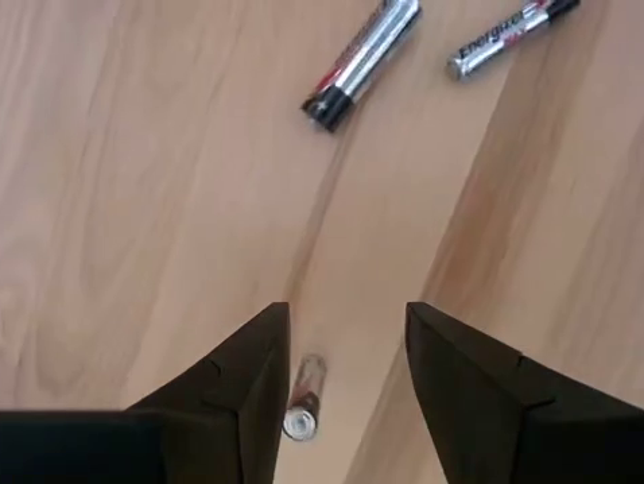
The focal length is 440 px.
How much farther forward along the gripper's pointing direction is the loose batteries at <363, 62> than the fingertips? About 6.0 centimetres.
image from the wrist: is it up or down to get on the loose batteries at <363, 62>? Up.
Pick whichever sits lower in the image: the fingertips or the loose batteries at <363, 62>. The fingertips.
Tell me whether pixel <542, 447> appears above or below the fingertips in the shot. Below.
